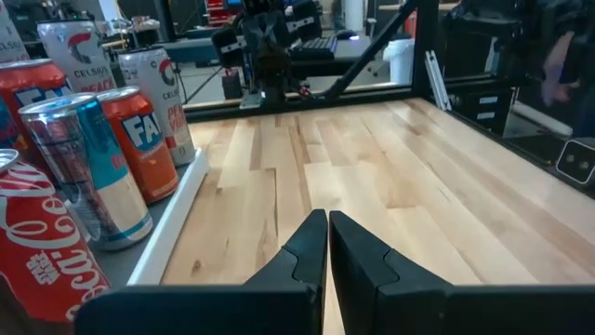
### The surface at 342,151 vs the surface at 280,259: is the first one farther from the camera? (Y/N)
Y

### Along the viewing direction, how far away is the surface at 6,154? Roughly is fine.
Roughly 167mm.

### Now determine: the surface at 157,171 or the surface at 317,177, which is farther from the camera?
The surface at 317,177 is deeper.

### depth of the surface at 446,178
Roughly is fine.
It's about 407mm away.

